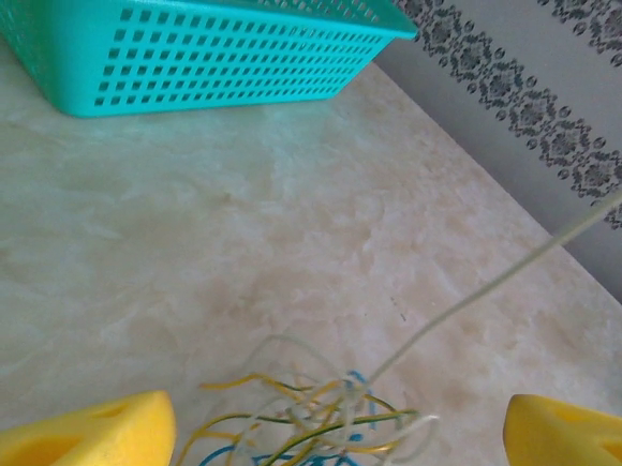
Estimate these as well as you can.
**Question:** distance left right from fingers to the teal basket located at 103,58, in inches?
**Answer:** left by 5.2in

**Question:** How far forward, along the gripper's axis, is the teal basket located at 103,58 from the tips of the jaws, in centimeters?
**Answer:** 19.0cm

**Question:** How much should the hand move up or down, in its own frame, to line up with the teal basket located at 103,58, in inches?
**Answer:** up by 2.8in

